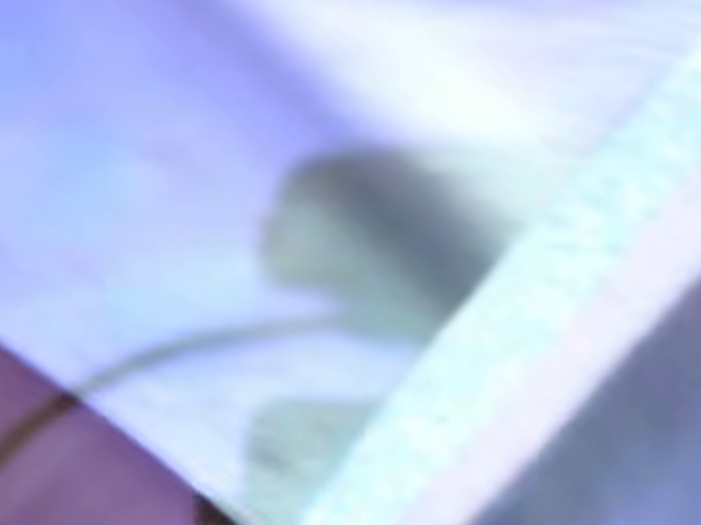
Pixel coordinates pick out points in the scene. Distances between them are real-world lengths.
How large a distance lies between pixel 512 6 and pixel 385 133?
37 millimetres

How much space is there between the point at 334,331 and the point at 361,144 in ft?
0.14

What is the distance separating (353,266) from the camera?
26.9 centimetres

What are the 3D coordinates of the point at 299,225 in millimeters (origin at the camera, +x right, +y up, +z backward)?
(-11, 8, -273)

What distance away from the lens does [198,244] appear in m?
0.28

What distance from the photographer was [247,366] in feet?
0.88

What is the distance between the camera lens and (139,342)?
0.900 ft

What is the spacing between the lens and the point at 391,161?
0.894 feet

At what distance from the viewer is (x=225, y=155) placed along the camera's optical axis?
28.2 cm

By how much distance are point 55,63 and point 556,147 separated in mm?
120

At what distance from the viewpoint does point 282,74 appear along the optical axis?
28.3 centimetres

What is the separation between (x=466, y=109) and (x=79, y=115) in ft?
0.30

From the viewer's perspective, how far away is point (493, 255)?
0.26 meters

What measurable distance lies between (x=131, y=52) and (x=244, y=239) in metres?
0.06

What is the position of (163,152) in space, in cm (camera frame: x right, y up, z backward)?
(-4.3, 2.6, -28.5)

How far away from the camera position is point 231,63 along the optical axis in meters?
0.29

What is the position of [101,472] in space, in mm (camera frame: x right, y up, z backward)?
(-56, -47, -268)

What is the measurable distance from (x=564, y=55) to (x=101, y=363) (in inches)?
4.74
